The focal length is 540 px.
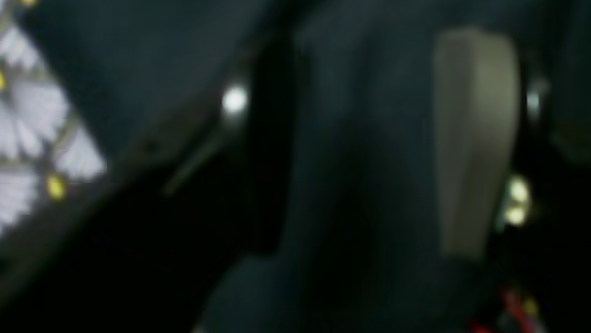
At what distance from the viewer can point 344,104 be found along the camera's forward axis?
0.581 feet

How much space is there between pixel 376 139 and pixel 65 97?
96 millimetres

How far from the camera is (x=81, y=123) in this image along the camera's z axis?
171 mm

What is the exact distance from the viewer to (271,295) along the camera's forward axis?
177mm

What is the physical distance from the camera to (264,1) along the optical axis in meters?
0.167

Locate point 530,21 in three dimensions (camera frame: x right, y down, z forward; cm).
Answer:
(8.0, -4.9, 17.0)

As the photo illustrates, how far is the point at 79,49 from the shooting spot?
166 millimetres

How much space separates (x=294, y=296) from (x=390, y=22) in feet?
0.308

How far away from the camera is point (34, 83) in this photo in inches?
6.76

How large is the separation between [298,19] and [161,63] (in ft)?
0.146

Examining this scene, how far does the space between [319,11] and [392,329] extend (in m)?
0.106

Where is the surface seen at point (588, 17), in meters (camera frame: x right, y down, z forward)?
(0.103, -0.052, 0.173)

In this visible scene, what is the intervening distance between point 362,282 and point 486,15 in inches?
3.86

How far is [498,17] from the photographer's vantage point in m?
0.171

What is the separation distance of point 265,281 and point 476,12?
0.111 m

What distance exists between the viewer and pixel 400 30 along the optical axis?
0.173 metres

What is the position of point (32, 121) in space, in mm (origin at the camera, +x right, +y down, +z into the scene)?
(-77, -14, 172)

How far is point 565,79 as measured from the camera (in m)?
0.176
